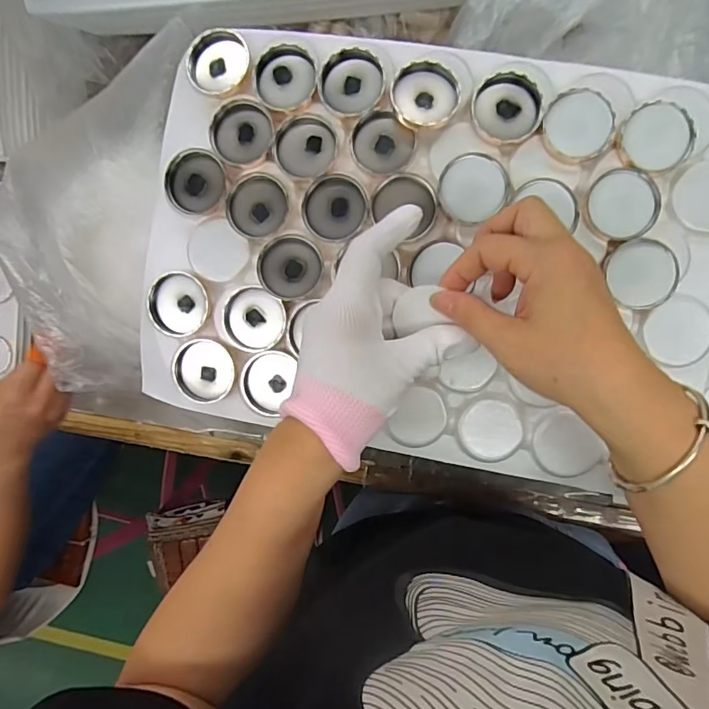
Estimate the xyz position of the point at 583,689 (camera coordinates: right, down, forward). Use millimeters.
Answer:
(91, 133, 194)

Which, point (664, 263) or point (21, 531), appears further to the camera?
point (21, 531)

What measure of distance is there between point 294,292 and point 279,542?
17.5cm

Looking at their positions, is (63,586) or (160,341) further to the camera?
(63,586)

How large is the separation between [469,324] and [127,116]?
1.180ft

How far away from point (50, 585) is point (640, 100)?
3.648ft

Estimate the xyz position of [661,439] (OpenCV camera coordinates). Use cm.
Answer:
(14.4, 4.0, 22.9)

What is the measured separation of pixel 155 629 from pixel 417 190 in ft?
1.098

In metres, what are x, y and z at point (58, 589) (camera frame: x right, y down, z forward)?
(-0.553, 0.439, 0.915)

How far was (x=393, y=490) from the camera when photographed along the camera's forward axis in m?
0.621

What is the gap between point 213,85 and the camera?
36.9 centimetres

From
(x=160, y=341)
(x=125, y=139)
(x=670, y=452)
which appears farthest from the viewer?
(x=125, y=139)

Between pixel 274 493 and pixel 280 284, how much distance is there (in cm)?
15.6

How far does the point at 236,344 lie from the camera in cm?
37.3

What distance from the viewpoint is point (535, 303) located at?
24.3 cm

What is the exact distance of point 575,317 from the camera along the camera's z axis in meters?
0.232

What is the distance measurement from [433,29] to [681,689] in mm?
601

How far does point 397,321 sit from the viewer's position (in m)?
0.306

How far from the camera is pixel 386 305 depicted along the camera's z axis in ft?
0.984

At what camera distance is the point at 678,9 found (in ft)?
1.265

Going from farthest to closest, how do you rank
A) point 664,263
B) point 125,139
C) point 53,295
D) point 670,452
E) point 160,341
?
1. point 53,295
2. point 125,139
3. point 160,341
4. point 664,263
5. point 670,452

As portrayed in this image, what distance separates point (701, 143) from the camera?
0.337 m
